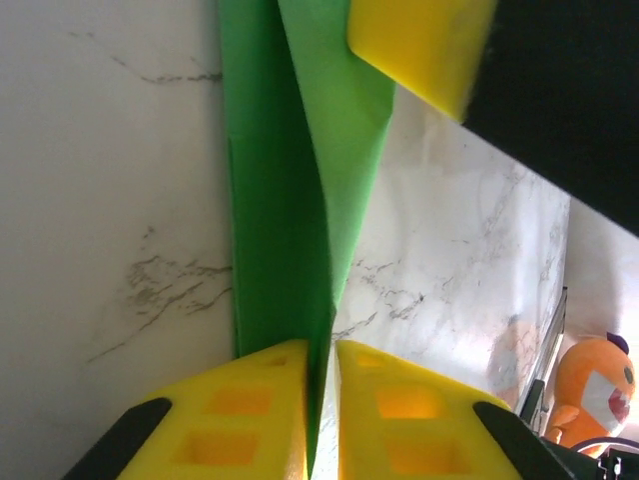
I'd like the distance from the camera to pixel <21, 239>.
A. 0.005 m
B. 0.011 m
C. 0.025 m
D. 0.053 m
=> D. 0.053 m
Say the depth of pixel <519, 221>.
A. 0.472 m
B. 0.289 m
=> B. 0.289 m
What's the z-distance of pixel <121, 318> from the camera?
A. 0.065 m
B. 0.040 m
C. 0.025 m
D. 0.104 m
=> A. 0.065 m
Depth to pixel <378, 107>, please.
A. 0.045 m
B. 0.099 m
=> B. 0.099 m
I want to know how far pixel <307, 276> is from the camera.
A. 0.094 m
B. 0.055 m
C. 0.162 m
=> A. 0.094 m
